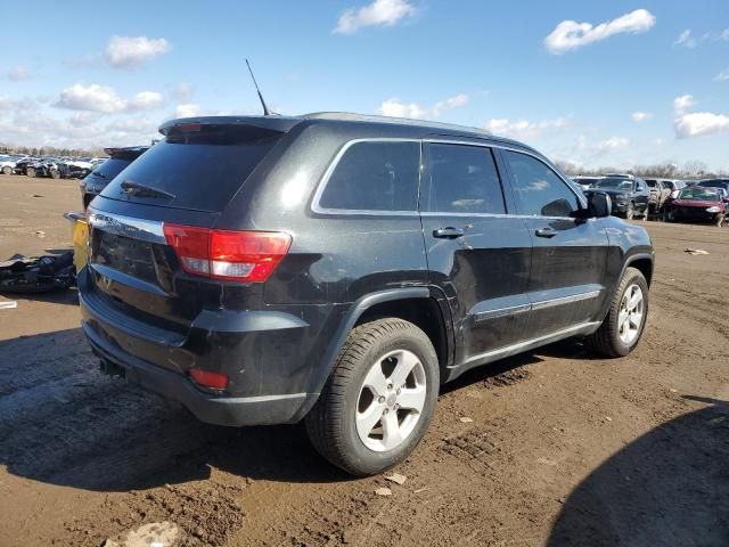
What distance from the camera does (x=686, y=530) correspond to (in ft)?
9.50

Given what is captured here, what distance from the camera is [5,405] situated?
12.9ft

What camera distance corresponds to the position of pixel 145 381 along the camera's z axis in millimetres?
2967

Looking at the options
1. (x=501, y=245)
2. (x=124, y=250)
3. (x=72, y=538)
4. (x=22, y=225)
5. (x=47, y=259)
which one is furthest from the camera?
(x=22, y=225)

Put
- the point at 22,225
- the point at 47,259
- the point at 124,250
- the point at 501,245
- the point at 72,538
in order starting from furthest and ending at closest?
1. the point at 22,225
2. the point at 47,259
3. the point at 501,245
4. the point at 124,250
5. the point at 72,538

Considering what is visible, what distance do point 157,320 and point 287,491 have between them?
1106 millimetres

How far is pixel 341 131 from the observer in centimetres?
315

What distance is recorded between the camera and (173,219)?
2838mm

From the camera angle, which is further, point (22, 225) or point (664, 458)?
point (22, 225)

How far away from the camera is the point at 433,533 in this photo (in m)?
2.79

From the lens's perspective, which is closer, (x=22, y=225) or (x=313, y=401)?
(x=313, y=401)

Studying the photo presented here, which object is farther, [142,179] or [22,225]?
[22,225]

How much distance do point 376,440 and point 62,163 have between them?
45811mm

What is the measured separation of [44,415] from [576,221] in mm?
4065

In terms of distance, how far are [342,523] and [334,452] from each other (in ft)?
1.14

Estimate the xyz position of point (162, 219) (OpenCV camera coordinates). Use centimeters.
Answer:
(-98, -26, 289)

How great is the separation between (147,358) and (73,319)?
3.70m

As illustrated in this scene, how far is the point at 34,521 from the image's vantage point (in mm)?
2750

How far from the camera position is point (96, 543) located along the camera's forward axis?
103 inches

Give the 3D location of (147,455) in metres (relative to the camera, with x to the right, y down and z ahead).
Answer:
(-1.23, 1.03, 3.37)

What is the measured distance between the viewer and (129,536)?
2.67 metres

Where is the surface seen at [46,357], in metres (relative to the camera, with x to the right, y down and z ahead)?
(-2.61, 0.69, 4.87)

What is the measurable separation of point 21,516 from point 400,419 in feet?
6.39
